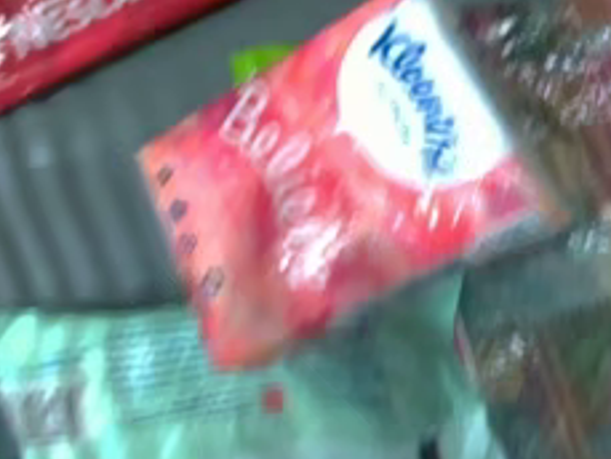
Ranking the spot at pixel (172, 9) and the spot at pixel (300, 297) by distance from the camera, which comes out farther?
The spot at pixel (172, 9)
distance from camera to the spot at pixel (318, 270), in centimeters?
About 16.9 cm
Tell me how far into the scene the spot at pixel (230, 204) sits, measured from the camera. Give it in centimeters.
About 17.4 cm
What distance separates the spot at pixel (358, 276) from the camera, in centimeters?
About 16.7 cm
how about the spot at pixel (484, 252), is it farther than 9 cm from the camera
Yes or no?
Yes
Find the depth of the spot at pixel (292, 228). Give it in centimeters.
About 16.9 cm
